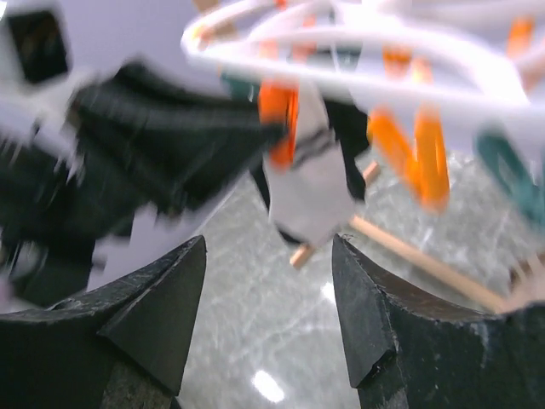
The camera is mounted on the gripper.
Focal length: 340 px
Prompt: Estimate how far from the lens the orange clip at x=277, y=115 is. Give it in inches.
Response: 7.7

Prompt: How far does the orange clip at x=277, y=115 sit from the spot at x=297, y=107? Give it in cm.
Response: 1.3

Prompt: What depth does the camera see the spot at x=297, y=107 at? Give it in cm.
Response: 19.5

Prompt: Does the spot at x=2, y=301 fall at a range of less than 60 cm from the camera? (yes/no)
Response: yes

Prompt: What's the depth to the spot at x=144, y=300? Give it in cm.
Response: 8.2

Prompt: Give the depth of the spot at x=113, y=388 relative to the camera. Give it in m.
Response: 0.071

